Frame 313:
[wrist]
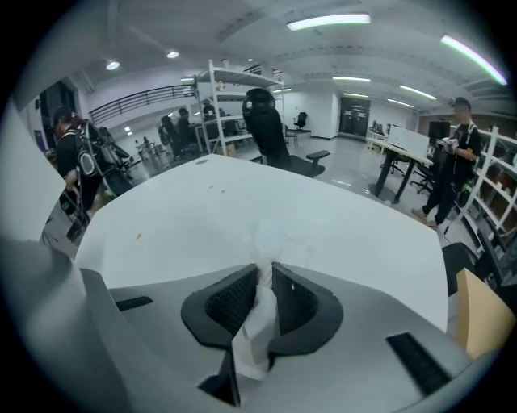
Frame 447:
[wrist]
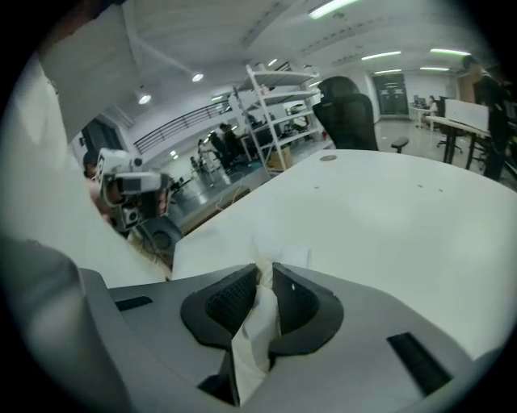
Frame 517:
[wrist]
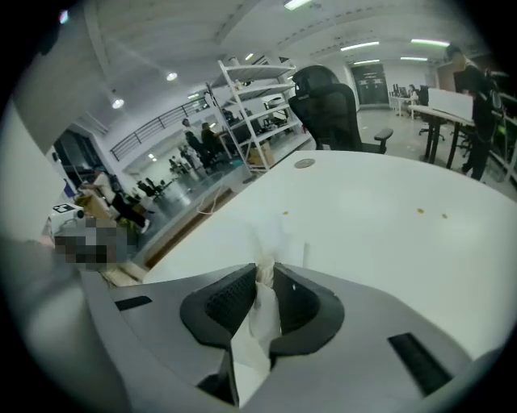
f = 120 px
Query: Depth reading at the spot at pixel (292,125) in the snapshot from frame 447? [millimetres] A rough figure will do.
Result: 3847mm
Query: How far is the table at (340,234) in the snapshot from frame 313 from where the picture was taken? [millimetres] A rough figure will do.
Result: 139mm
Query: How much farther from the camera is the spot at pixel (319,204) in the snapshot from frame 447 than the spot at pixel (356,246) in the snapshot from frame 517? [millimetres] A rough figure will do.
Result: 87mm
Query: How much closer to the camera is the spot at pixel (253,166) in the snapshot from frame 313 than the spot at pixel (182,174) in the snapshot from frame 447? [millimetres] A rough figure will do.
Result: 3973mm
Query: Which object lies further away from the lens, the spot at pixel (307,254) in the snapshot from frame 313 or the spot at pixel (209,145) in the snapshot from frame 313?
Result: The spot at pixel (209,145) in the snapshot from frame 313
